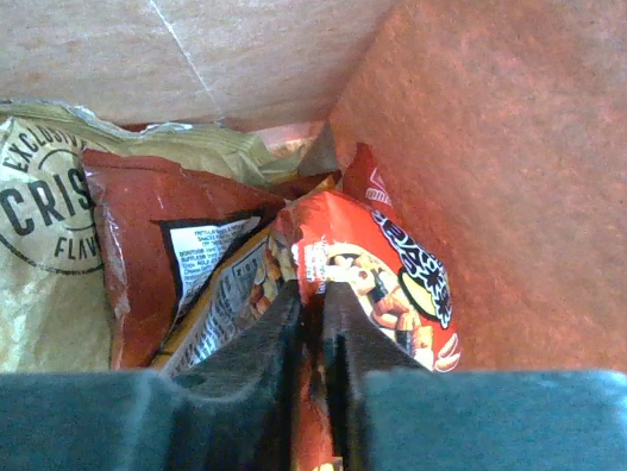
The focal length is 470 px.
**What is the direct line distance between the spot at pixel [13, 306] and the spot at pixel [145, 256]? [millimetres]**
35 mm

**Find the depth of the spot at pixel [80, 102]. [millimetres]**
129 mm

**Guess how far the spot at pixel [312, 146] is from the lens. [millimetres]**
271 mm

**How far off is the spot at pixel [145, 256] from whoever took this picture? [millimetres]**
138 mm

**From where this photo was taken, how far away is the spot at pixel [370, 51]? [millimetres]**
143 mm

